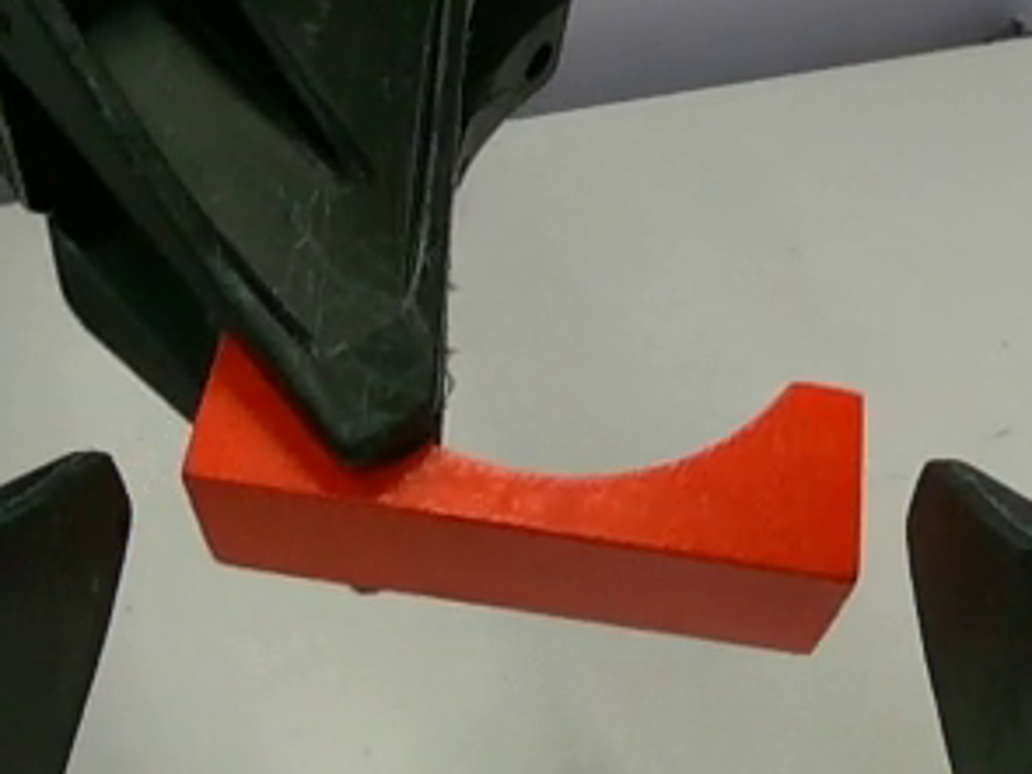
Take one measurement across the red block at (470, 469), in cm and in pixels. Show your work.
Physical size ≈ 7.6 cm
Opposite edges: (192, 430), (860, 526)
Size in the image = sqrt((860 - 192)^2 + (526 - 430)^2) = 675 px
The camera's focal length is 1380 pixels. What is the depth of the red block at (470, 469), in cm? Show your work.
Distance from the camera = focal length * physical size / size in the image = 1380 * 7.6 / 675 = 15.5 cm
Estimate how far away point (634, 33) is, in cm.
81.1
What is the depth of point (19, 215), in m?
0.662
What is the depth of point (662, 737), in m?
0.440
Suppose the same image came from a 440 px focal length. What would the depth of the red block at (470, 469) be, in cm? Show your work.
Distance from the camera = focal length * physical size / size in the image = 440 * 7.6 / 675 = 5.0 cm
